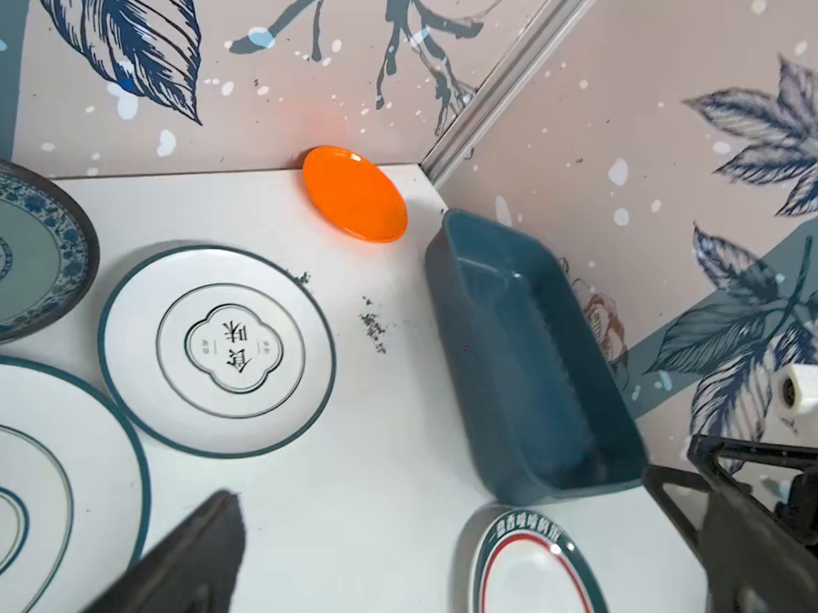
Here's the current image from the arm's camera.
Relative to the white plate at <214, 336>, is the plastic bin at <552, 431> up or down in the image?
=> down
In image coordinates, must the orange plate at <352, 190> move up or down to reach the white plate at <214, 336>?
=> down
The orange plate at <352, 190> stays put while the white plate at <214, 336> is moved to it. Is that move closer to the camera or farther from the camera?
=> farther
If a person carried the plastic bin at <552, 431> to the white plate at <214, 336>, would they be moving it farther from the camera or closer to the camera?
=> closer
